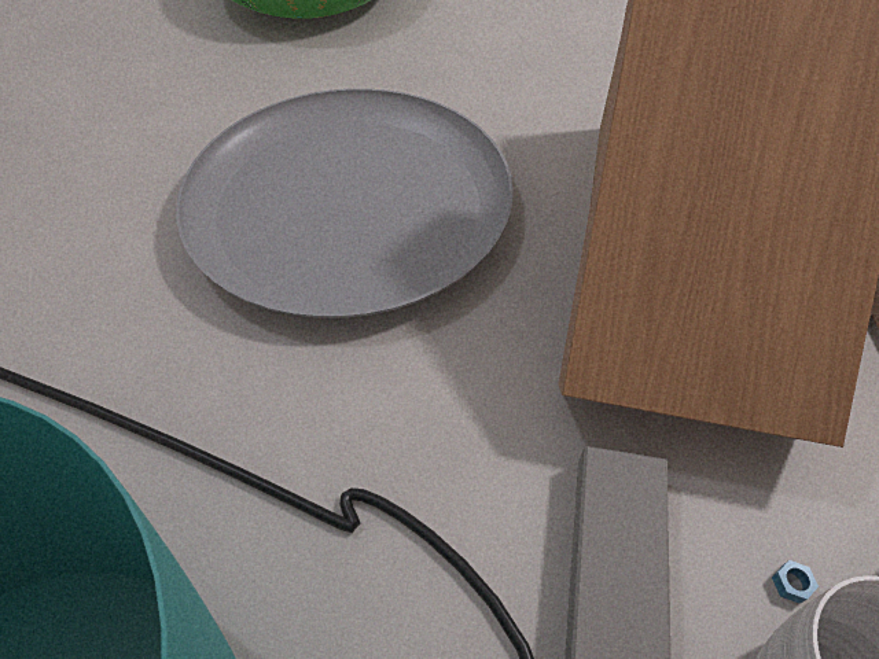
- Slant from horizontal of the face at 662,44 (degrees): 39
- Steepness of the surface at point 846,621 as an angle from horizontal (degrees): 85
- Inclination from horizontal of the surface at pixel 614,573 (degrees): 0
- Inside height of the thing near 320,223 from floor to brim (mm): 13
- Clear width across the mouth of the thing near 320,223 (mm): 184
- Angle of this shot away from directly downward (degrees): 37
